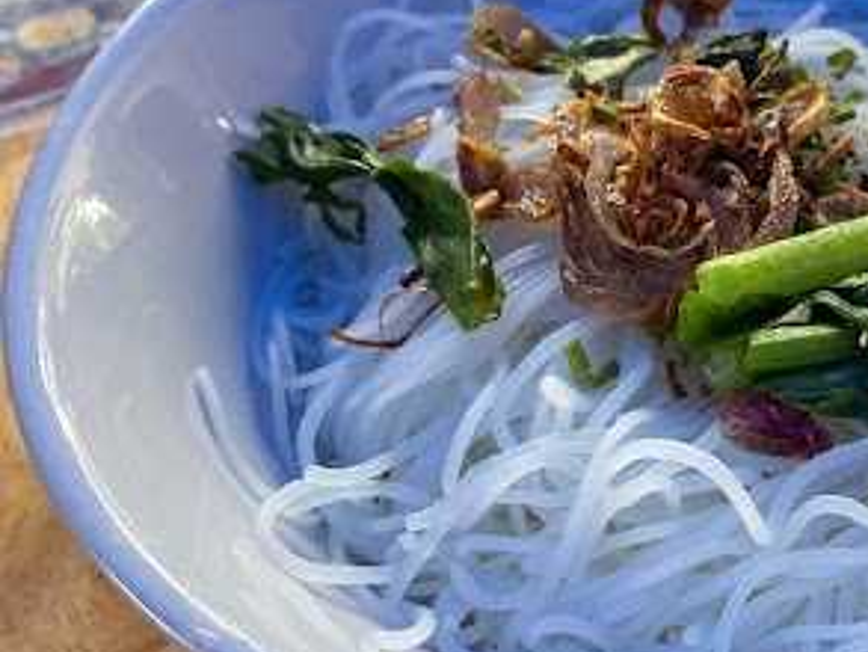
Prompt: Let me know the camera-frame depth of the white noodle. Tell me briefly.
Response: Approximately 13.0 inches.

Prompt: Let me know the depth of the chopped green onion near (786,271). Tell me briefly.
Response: Approximately 13.1 inches.

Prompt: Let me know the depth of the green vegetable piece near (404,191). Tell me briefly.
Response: Approximately 13.8 inches.

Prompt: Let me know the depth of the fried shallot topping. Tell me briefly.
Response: Approximately 13.8 inches.

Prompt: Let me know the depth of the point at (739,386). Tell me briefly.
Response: Approximately 13.1 inches.

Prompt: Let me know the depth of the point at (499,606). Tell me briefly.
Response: Approximately 12.7 inches.

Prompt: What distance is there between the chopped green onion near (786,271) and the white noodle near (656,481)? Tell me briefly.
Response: About 1.2 inches apart.

